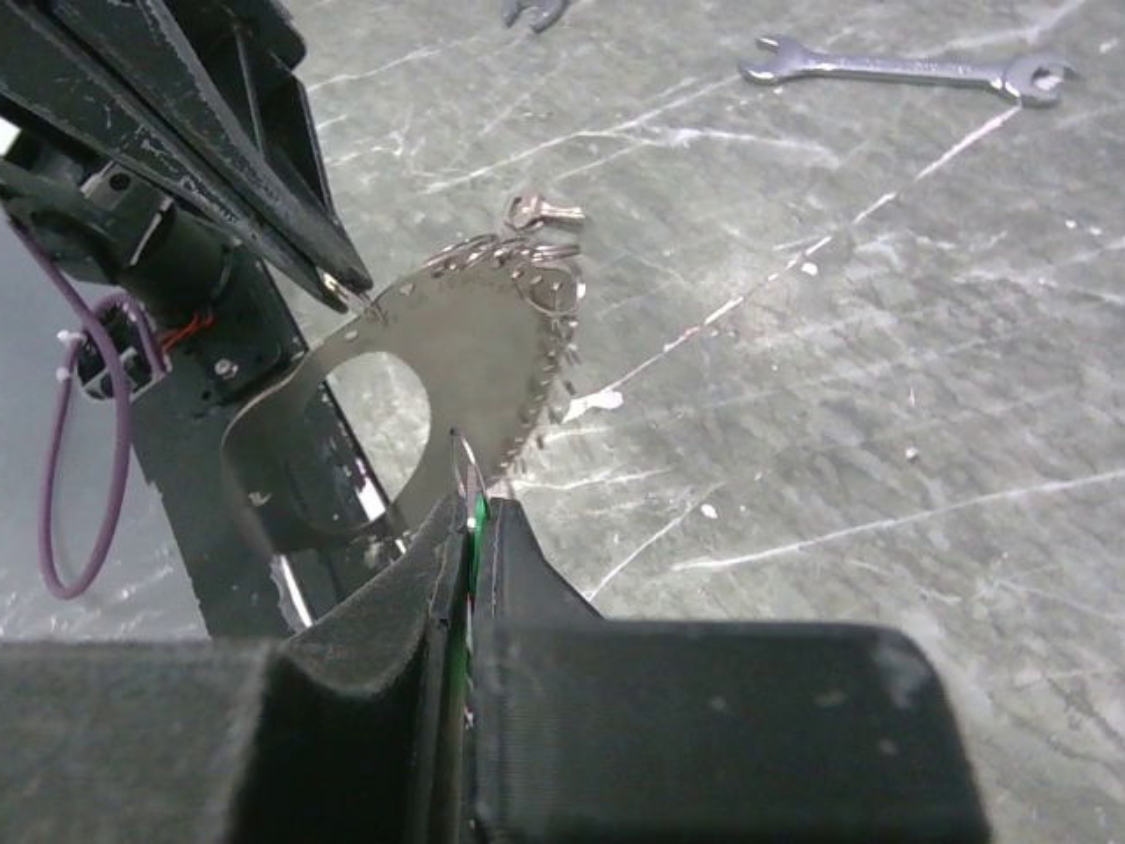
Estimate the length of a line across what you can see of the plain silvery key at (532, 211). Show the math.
Real size: about 4.0 cm
Edges: (505, 216), (569, 206)
Size in pixels = sqrt((569 - 505)^2 + (216 - 206)^2) = 65 px
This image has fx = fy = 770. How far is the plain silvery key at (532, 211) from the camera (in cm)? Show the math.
Depth = focal length * real size / size in pixels = 770 * 4.0 / 65 = 47.4 cm
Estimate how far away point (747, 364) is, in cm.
38.9
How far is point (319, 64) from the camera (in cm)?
59.1
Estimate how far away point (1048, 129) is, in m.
0.393
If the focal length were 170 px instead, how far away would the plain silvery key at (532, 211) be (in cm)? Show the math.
Depth = focal length * real size / size in pixels = 170 * 4.0 / 65 = 10.5 cm
